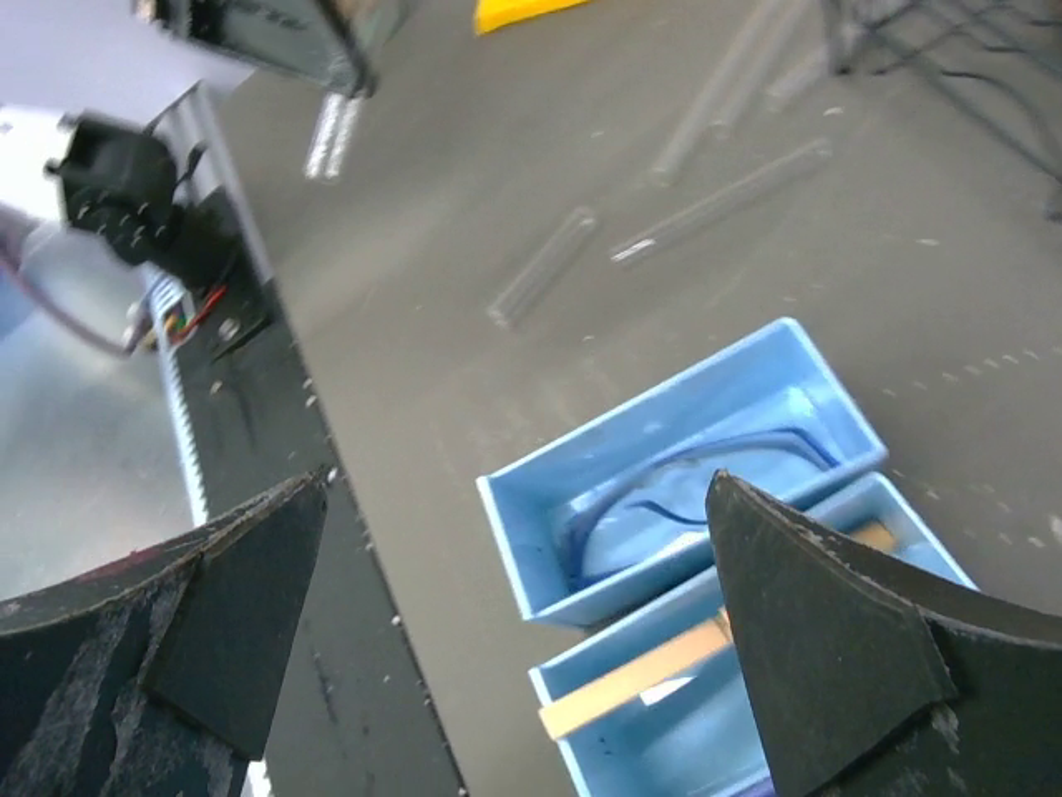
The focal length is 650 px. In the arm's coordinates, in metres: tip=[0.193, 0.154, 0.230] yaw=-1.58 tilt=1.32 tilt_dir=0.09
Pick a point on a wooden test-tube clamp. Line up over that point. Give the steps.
Wooden test-tube clamp: pixel (684, 651)
Spot straight below the gripper: (666, 601)
Offset right in the picture ≈ 0.011 m
Offset up in the picture ≈ -0.025 m
Picture right, in the arm's axes = (cos(yaw), sin(yaw)) = (cos(-1.58), sin(-1.58)) = (-0.009, -1.000)
Picture up, in the arm's axes = (-sin(yaw), cos(yaw)) = (1.000, -0.009)
Move = offset right · picture right + offset up · picture up = 0.011 · (-0.009, -1.000) + (-0.025) · (1.000, -0.009) = (-0.025, -0.011) m
New position = tip + move = (0.193, 0.154) + (-0.025, -0.011) = (0.168, 0.143) m
Length of the move = √((-0.025)² + (-0.011)²) = 0.027 m
Lined up before the move (within 0.02 m)? 0.027 ≥ 0.02, so no
